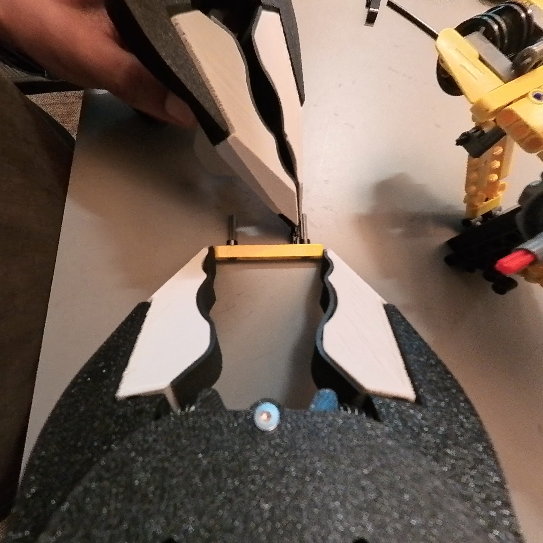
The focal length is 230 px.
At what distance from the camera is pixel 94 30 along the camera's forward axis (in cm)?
10.3

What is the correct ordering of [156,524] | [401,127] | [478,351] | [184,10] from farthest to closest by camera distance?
1. [401,127]
2. [478,351]
3. [184,10]
4. [156,524]

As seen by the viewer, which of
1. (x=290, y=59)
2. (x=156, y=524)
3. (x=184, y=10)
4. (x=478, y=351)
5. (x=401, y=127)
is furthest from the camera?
(x=401, y=127)

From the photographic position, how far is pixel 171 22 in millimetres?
81

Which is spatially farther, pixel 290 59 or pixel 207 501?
pixel 290 59

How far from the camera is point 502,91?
9.7cm

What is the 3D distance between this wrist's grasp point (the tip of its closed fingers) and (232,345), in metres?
0.066

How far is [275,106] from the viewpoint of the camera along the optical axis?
119 mm

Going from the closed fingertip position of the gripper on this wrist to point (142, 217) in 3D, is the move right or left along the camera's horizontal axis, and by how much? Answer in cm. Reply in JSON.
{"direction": "left", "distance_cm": 9.1}

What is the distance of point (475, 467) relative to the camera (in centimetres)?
4.8

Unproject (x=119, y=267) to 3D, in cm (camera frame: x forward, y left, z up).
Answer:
(15.2, 10.1, 0.3)

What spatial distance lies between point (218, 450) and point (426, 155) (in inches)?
8.59

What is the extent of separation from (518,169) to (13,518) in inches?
11.37

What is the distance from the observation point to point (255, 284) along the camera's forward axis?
150mm

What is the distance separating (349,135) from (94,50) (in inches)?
6.26

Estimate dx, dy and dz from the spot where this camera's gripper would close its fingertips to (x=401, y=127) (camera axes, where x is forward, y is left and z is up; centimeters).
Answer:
(2.5, -10.2, 9.8)

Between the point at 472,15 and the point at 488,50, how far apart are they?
18.7 centimetres

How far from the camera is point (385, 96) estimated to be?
0.606 ft

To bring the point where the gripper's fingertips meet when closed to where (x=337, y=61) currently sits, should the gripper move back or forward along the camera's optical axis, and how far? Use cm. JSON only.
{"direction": "forward", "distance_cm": 4.0}

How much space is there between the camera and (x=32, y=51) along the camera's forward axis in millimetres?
114

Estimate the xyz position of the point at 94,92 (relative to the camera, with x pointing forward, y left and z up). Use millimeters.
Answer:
(185, 144, 145)

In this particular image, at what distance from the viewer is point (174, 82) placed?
3.39 inches

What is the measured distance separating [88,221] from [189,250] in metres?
0.075

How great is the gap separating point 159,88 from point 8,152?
4.08 inches

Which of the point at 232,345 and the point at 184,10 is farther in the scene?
the point at 232,345

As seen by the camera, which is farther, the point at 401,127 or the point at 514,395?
the point at 401,127

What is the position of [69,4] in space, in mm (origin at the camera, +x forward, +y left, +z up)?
(99, 88, 117)
